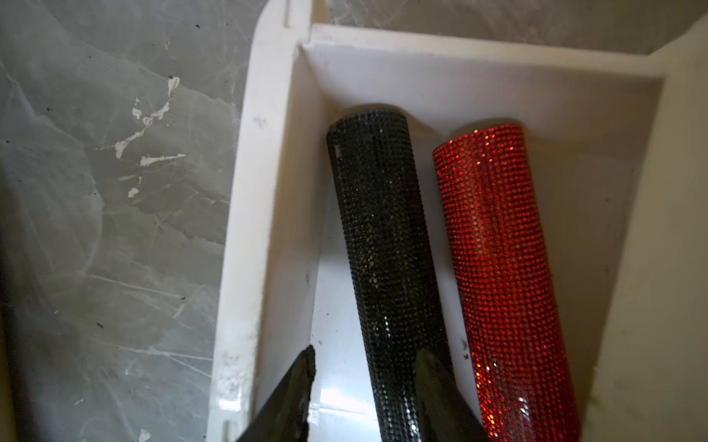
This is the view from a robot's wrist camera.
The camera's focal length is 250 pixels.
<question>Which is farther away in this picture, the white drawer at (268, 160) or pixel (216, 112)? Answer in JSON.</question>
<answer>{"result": "pixel (216, 112)"}</answer>
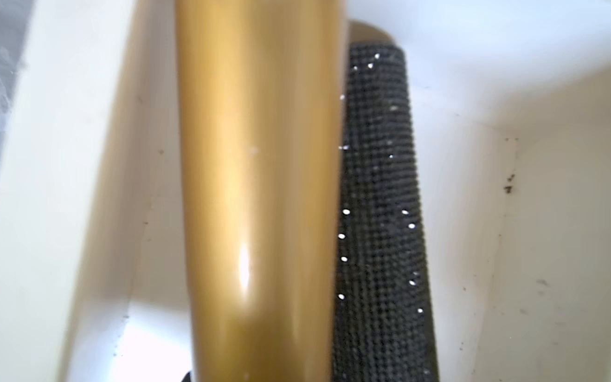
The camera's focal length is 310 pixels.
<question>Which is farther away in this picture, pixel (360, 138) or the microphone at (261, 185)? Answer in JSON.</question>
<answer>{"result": "pixel (360, 138)"}</answer>
